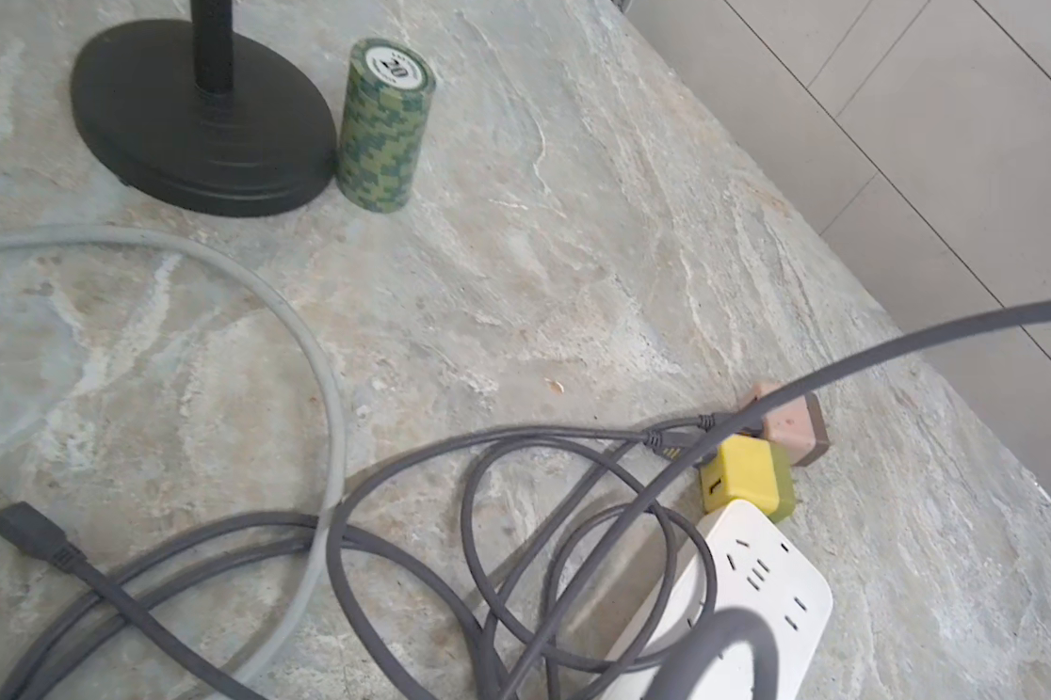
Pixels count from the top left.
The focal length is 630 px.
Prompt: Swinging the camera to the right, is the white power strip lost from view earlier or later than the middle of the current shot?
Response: later

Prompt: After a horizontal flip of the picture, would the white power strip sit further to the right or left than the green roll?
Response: left

